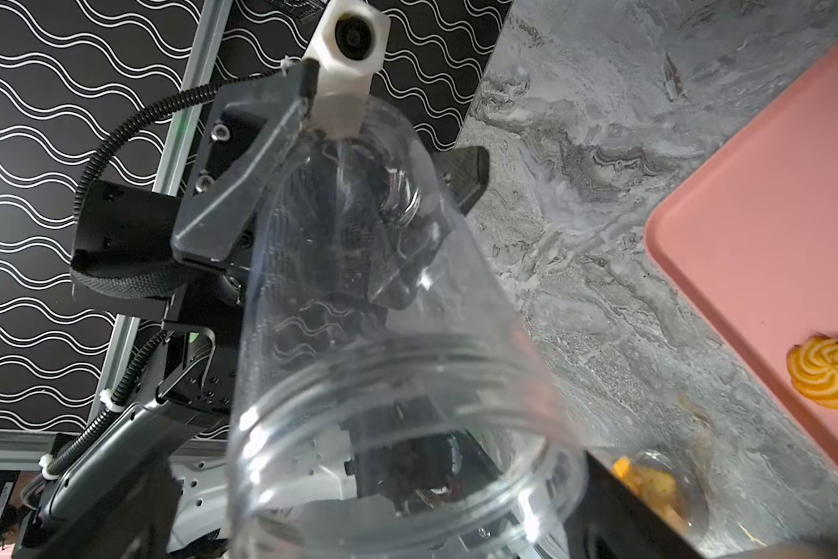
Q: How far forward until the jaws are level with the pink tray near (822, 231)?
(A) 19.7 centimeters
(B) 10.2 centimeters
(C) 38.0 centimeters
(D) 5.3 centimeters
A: A
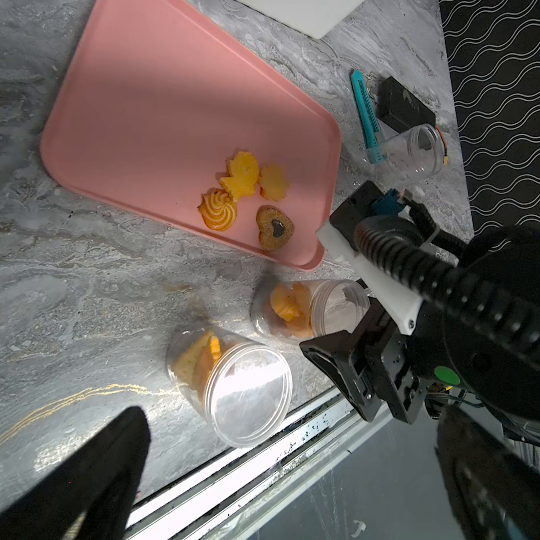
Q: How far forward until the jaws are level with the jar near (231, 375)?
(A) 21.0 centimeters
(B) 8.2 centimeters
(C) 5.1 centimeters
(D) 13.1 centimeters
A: B
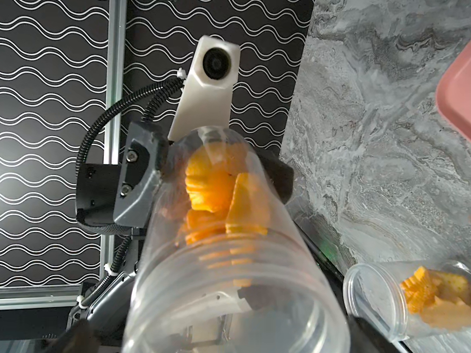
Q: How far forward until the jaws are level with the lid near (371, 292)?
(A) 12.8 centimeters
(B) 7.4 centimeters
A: A
